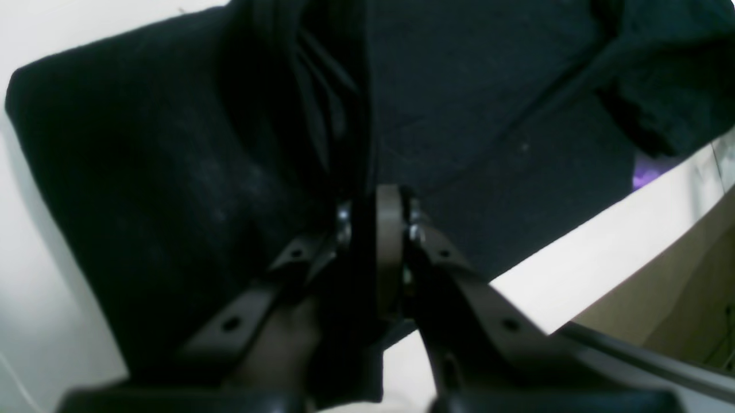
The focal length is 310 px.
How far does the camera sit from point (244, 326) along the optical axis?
0.199 ft

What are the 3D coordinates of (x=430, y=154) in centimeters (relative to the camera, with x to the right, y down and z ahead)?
(3.0, -2.9, 16.5)

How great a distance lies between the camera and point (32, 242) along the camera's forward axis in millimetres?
118

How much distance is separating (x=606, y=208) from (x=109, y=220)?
0.26 meters

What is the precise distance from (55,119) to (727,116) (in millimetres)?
391

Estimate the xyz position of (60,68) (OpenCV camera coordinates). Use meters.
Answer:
(-0.119, -0.054, 0.115)

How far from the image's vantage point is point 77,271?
0.12 metres

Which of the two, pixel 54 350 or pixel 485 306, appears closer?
pixel 485 306

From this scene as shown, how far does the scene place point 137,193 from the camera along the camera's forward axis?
11.3 cm

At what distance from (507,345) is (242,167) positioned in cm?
10.8

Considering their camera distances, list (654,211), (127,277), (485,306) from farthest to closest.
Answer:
(654,211) > (127,277) > (485,306)

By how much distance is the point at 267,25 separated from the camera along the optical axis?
11.8 centimetres

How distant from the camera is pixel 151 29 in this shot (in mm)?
121

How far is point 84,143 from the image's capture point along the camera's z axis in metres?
0.11

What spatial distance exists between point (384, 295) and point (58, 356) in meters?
0.13

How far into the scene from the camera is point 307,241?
0.09 metres

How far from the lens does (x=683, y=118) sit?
203 mm

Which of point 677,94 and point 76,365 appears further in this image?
point 677,94

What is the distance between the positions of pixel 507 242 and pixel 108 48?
8.02 inches

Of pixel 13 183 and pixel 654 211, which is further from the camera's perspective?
pixel 654 211

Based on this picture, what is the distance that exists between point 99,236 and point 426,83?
0.514ft

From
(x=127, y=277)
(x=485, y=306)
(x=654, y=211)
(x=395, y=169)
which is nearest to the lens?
(x=485, y=306)

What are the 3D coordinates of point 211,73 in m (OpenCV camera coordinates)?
(-0.061, -0.052, 0.118)
